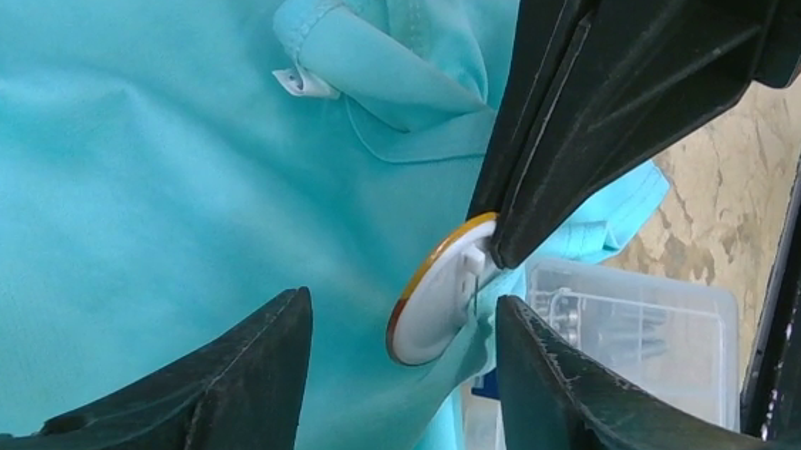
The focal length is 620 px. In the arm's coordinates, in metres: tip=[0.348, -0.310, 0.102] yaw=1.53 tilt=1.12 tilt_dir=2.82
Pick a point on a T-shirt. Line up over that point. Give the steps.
T-shirt: at (37, 144)
Where the gripper would land: (402, 304)
Gap right in the picture ≈ -0.085 m
Gap up in the picture ≈ 0.048 m
Picture right, in the arm's axes = (cos(yaw), sin(yaw)) = (cos(1.53), sin(1.53)) = (0.041, 0.999)
Picture up, in the arm's axes = (-sin(yaw), cos(yaw)) = (-0.999, 0.041)
Move = gap right × picture right + gap up × picture up = -0.085 × (0.041, 0.999) + 0.048 × (-0.999, 0.041) = (-0.051, -0.083) m
Target = tip + move = (0.348, -0.310) + (-0.051, -0.083) = (0.297, -0.393) m
Length of the move = √((-0.051)² + (-0.083)²) = 0.097 m
Lined up to begin with (within 0.02 m)? 0.097 ≥ 0.02, so no
